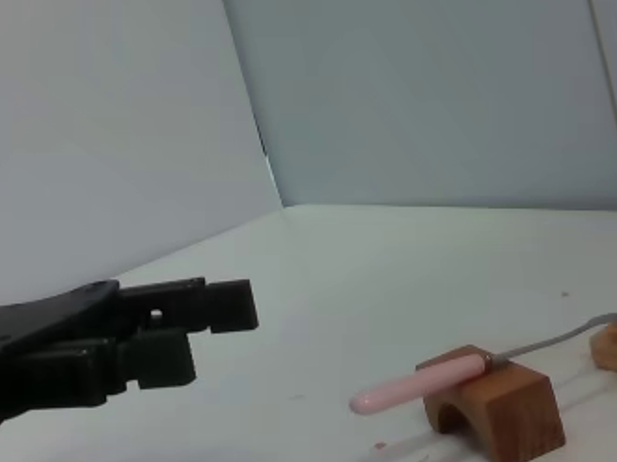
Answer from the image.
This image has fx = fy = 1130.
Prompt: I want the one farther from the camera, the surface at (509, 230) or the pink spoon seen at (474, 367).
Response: the surface at (509, 230)

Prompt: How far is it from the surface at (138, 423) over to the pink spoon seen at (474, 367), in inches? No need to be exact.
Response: about 9 inches

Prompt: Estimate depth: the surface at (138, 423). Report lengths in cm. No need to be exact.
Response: about 60 centimeters

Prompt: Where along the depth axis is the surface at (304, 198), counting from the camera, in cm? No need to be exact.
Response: about 102 centimeters

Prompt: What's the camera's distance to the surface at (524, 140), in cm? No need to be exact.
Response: about 79 centimeters

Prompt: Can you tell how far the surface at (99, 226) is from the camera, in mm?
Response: about 940 millimeters

